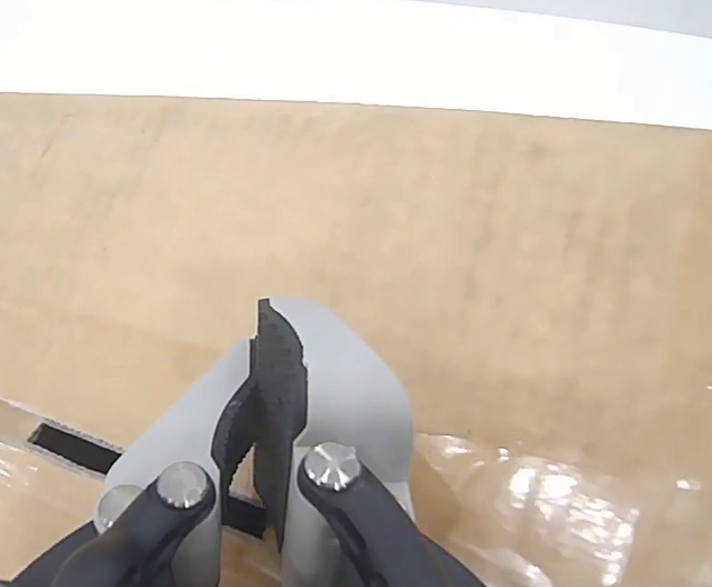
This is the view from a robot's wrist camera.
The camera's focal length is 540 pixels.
### What's the camera's distance to point [319, 563]?
0.08 m

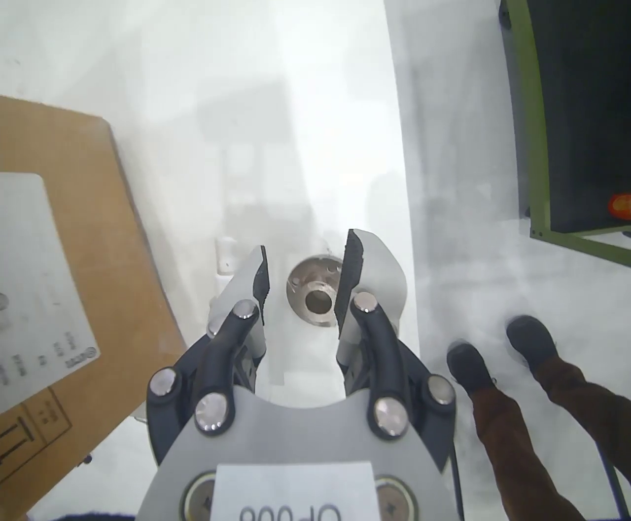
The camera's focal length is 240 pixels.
### What's the camera's distance to point [133, 60]?
0.18 m

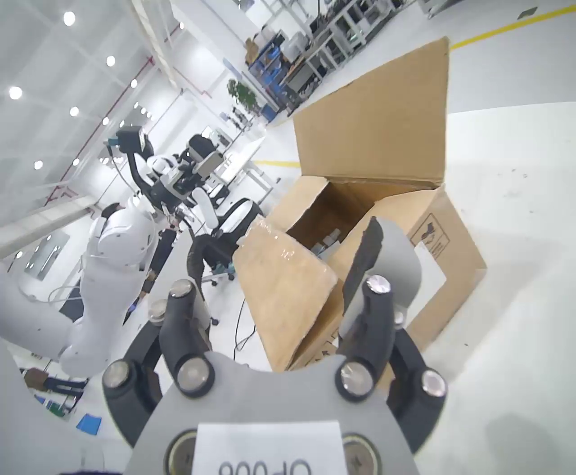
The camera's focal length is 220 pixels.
### What's the camera's distance to point [373, 53]?
3.18 m

